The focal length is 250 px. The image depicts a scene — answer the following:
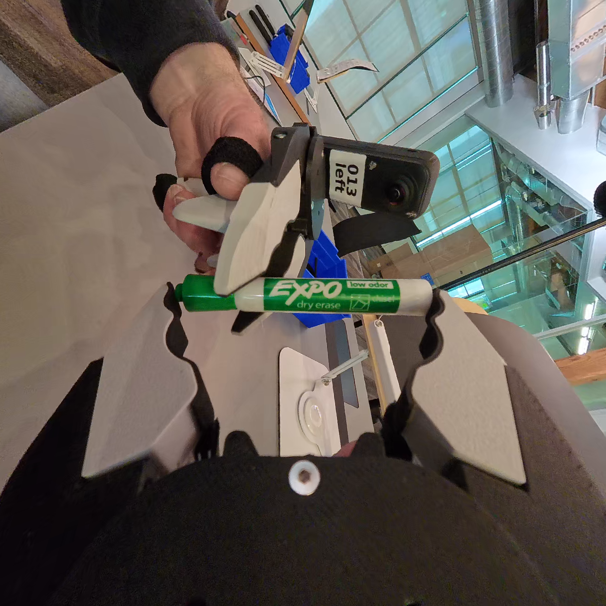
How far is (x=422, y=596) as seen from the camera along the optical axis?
3.7 cm

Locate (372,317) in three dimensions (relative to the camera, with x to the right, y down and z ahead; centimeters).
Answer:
(11.4, 2.4, 41.9)

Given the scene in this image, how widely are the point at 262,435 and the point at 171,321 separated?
30.8 cm

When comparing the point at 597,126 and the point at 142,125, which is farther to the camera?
the point at 597,126

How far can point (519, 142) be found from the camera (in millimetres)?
3338

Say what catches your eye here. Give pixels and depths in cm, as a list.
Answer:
- marker [305,296]: 11.8 cm

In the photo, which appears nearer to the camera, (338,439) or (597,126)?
(338,439)

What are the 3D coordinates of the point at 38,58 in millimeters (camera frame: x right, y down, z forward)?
(-1148, -1059, 1103)

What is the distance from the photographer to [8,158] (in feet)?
0.80

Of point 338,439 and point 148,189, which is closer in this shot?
point 148,189

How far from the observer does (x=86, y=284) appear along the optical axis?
253 millimetres

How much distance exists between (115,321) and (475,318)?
20.50 inches

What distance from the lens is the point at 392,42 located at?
3.82 metres

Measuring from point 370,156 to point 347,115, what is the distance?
5465 mm

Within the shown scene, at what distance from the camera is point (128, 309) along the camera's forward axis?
0.905ft

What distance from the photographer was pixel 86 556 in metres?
0.04

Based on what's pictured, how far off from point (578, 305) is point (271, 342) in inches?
209.49

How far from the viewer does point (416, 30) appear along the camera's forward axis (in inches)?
147.08
